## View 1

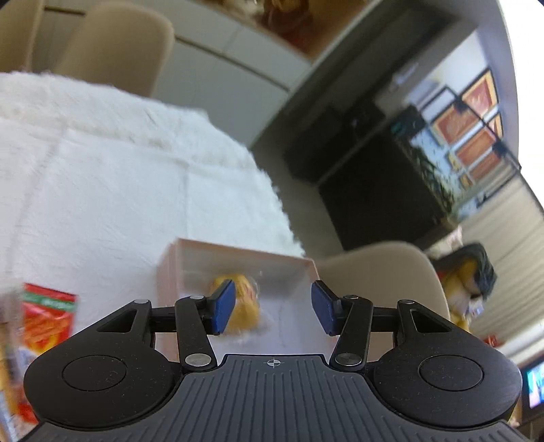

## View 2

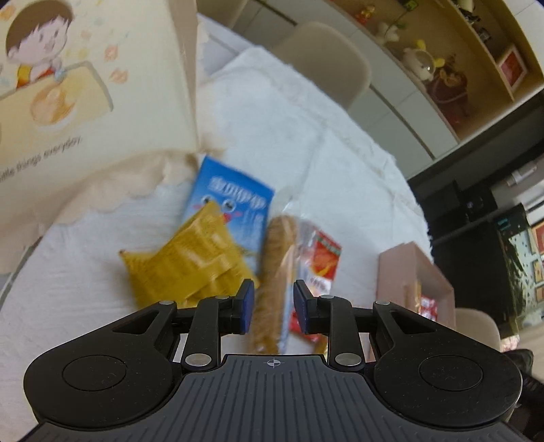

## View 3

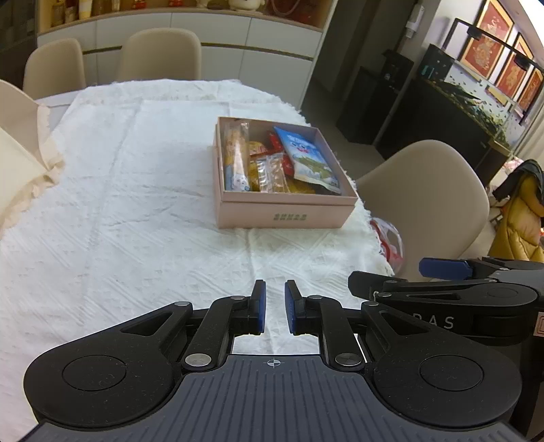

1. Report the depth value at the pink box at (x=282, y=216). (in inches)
About 13.9 in from the camera.
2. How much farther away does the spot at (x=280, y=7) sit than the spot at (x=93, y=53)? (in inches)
Approximately 11.3 in.
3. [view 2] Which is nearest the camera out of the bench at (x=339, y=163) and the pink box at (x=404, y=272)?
It looks like the pink box is nearer.
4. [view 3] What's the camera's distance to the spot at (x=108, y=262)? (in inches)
10.8 in, roughly.
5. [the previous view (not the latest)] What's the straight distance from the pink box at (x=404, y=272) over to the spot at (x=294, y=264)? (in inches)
Somewhere around 7.8 in.
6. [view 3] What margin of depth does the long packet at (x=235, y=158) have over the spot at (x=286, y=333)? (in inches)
That's about 3.8 in.
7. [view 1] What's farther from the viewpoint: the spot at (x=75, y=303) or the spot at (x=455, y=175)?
The spot at (x=455, y=175) sits farther back.
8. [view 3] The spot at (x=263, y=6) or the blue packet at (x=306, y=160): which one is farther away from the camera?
That's the spot at (x=263, y=6).
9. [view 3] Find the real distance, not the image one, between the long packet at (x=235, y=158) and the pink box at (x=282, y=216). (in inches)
Roughly 4.5 in.
